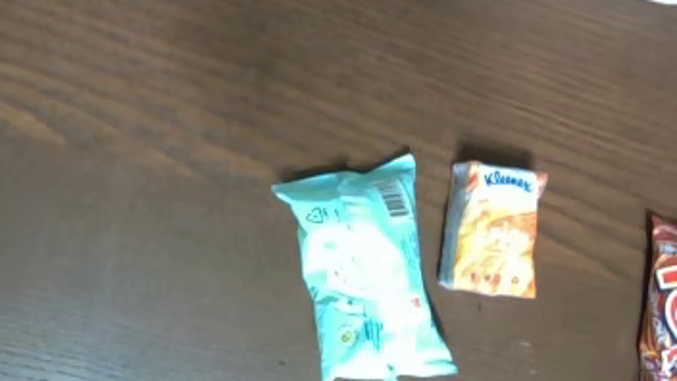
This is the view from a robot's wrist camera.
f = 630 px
The spot at pixel <252, 349> appears at a camera distance of 35.1 cm.
The spot at pixel <364, 233> lies at roughly 33.3 cm from the camera.
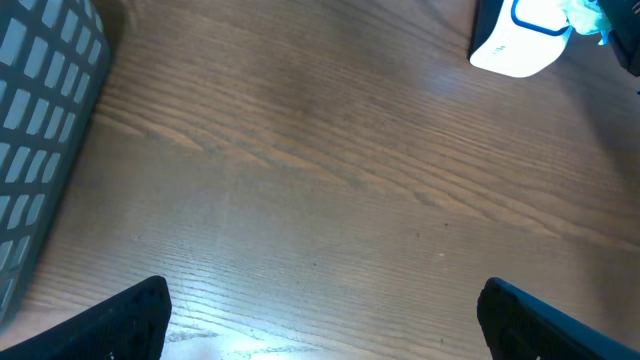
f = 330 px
The spot at pixel <324, 91> appears at a camera distance of 37.1 cm.
The spot at pixel <517, 239> lies at roughly 40.3 cm from the camera.
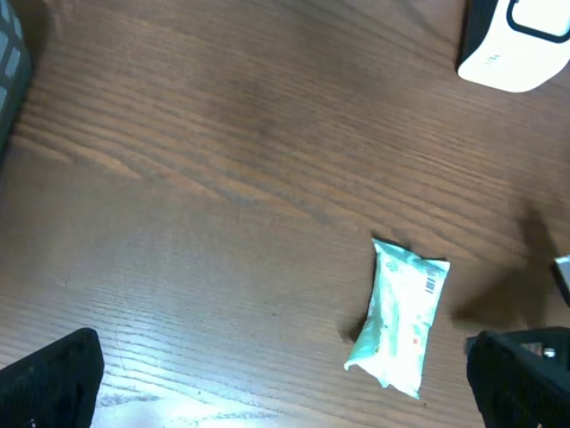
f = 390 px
The spot at pixel <387, 327> appears at a camera distance of 37.5 cm.
The spot at pixel <216, 57> lies at roughly 36.3 cm from the camera.
